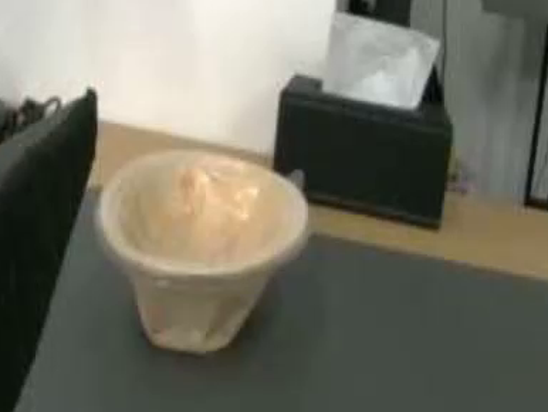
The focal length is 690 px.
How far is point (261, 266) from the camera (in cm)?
43.7
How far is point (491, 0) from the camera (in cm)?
213.3
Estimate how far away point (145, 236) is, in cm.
51.8
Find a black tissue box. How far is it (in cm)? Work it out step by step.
Pixel: (364, 151)
Endpoints: (276, 134), (448, 168)
Span in pixels = sqrt((448 - 276)**2 + (168 - 134)**2) = 175 px
Physical span ~ 19.4 cm
Depth = focal length * physical span / span in pixels = 690 * 19.4 / 175 = 76.5 cm
